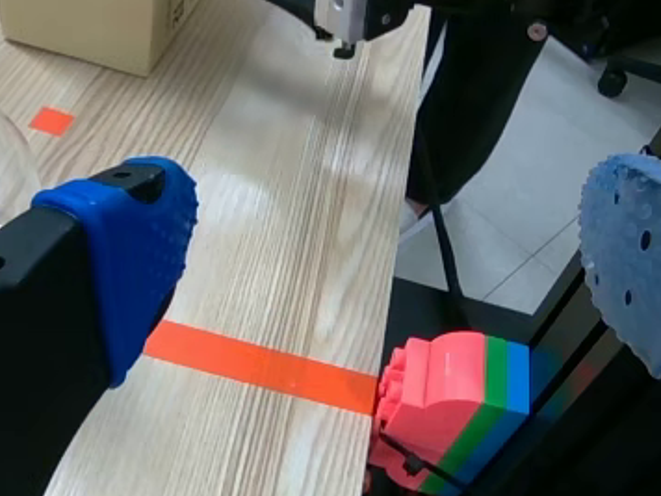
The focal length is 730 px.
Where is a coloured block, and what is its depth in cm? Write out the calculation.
Location: (455, 413)
Edges: (377, 393), (514, 431)
Size in pixels = sqrt((514 - 377)**2 + (431 - 393)**2) = 142 px
Real size ~ 6.1 cm
Distance from the camera = focal length * real size / size in pixels = 730 * 6.1 / 142 = 31.4 cm
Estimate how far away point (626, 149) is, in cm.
177.0
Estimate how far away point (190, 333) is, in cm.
33.6
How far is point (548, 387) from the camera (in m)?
0.273
